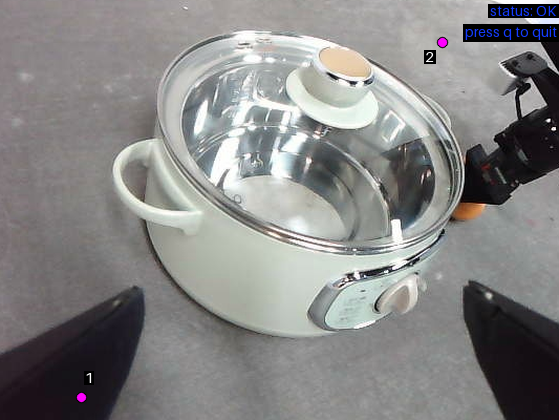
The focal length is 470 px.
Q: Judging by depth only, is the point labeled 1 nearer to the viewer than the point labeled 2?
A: Yes.
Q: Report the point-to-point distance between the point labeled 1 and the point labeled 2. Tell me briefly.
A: It's about 86.8 cm.
